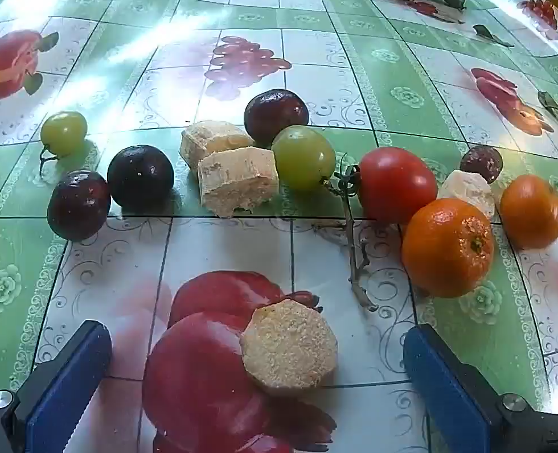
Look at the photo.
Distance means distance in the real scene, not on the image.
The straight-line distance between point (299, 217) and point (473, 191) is 7.7 centimetres.
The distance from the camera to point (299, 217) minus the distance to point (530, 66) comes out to -14.5 centimetres.
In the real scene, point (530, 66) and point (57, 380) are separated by 46.4 centimetres, point to point.
